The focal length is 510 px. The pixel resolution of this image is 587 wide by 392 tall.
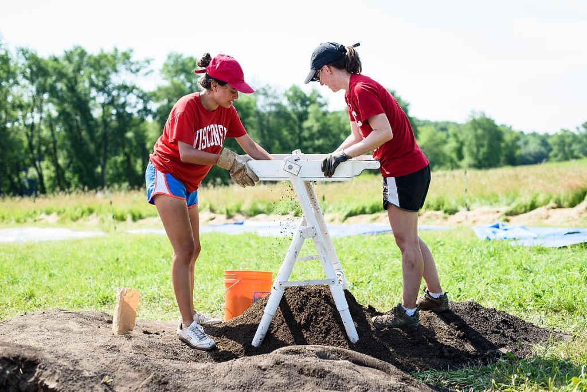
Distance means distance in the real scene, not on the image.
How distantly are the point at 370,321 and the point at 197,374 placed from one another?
1.41m

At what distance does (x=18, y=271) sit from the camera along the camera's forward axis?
5941mm

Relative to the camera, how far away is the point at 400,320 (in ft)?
10.9

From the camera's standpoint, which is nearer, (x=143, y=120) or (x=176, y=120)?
(x=176, y=120)

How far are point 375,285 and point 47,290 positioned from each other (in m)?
3.28

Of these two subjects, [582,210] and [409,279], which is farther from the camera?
[582,210]

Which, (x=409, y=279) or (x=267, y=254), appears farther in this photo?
(x=267, y=254)

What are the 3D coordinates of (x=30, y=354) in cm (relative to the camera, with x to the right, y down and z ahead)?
(-116, 70, 223)

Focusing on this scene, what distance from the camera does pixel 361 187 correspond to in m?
14.2

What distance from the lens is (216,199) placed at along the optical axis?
14031mm

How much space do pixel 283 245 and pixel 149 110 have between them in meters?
37.1

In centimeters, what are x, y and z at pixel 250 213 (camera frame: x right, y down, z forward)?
(-111, 45, 1310)

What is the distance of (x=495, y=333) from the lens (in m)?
3.45

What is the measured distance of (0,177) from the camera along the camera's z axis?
3544 cm

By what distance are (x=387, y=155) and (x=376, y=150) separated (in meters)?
0.11

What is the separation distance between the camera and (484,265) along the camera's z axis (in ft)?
17.9

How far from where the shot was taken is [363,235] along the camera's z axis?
344 inches

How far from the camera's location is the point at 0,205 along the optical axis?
16.9 metres

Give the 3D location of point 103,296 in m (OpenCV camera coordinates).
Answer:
(-1.84, 0.97, 4.88)

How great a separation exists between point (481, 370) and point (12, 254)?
22.1 ft

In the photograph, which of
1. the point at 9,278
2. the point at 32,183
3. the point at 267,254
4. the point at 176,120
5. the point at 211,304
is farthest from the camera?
the point at 32,183

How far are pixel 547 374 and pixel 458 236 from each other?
204 inches

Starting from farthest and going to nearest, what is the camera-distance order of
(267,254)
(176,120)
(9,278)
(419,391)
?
(267,254), (9,278), (176,120), (419,391)
